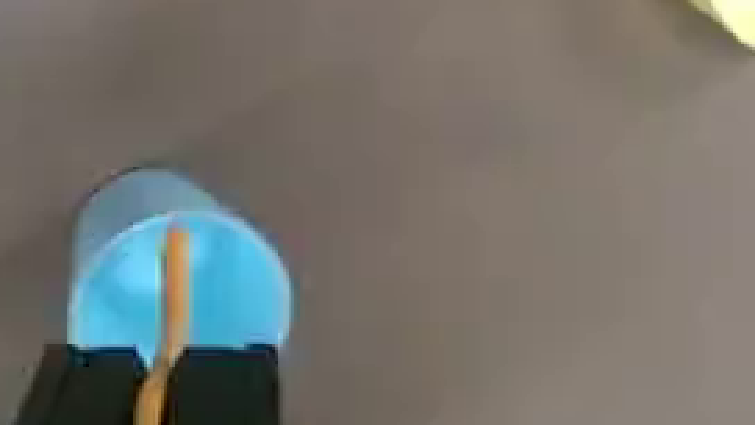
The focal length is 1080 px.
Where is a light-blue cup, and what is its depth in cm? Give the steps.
Location: (120, 229)
Opposite edges: (73, 266), (284, 266)
Apparent size = 284 − 73 = 211 px
Physical size ≈ 7.4 cm
Depth = focal length × physical size / apparent size = 1080 × 7.4 / 211 = 37.9 cm
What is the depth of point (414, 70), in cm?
46.0
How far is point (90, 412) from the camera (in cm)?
12.6
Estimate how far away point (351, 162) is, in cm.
46.2
